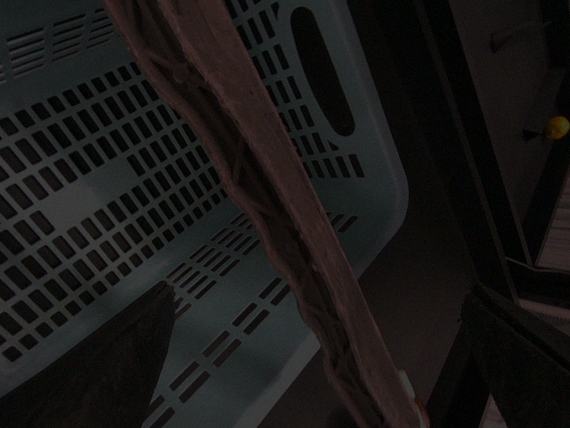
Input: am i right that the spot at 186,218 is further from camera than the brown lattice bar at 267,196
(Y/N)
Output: Y.
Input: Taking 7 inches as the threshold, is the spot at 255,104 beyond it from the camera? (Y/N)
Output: N.
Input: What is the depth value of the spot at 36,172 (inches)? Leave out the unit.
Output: 11.9
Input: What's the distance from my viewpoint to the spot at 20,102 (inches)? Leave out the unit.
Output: 11.3
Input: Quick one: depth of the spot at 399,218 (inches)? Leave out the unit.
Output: 12.6
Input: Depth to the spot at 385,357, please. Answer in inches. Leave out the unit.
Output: 4.5
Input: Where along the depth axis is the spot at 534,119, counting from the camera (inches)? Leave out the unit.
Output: 43.7
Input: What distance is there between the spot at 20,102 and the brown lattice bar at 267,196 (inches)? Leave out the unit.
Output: 12.2
